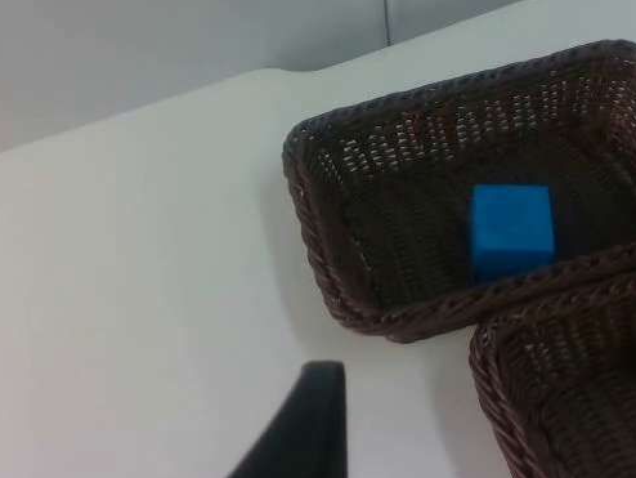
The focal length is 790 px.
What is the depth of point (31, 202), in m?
0.643
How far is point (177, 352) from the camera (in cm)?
54.3
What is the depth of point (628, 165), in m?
0.599
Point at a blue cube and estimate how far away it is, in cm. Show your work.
Position in the image: (513, 235)
Opposite edges: (471, 233), (552, 233)
Apparent size = 552 - 471 = 81 px
Physical size: about 5.1 cm
Distance from the camera = focal length * physical size / apparent size = 790 * 5.1 / 81 = 49.7 cm
